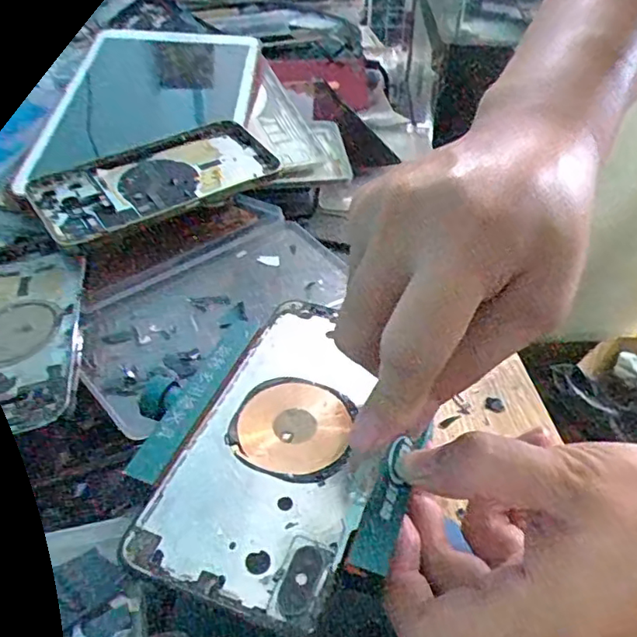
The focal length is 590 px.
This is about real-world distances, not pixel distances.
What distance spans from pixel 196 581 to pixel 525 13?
900 millimetres

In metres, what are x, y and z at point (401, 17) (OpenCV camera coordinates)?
(0.256, -0.930, 1.830)

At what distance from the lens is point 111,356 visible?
0.322 m

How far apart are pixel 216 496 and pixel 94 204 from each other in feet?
0.788

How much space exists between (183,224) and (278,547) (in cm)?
23.5

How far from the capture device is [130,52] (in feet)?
1.908

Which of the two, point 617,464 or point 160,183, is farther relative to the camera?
point 160,183

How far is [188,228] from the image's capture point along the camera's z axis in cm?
38.3

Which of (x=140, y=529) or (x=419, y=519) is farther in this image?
(x=419, y=519)

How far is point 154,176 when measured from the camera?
0.408 metres

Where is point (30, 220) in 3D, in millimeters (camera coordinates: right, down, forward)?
(-187, -64, 384)

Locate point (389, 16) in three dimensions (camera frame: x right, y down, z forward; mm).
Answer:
(212, -901, 1767)

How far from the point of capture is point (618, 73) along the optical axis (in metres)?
0.271

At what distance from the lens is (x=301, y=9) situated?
922 mm

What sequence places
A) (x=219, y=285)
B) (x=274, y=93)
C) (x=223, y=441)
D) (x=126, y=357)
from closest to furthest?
(x=223, y=441) < (x=126, y=357) < (x=219, y=285) < (x=274, y=93)

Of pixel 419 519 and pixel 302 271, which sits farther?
pixel 302 271

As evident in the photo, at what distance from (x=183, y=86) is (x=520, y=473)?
586 millimetres

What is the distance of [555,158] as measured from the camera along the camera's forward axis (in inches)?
9.37

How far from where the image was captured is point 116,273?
1.162ft

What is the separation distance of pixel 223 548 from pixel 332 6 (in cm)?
96.6

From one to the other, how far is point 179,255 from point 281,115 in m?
0.232

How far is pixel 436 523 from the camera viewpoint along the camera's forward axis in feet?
0.817

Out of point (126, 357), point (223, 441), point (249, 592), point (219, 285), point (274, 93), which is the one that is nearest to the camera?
point (249, 592)
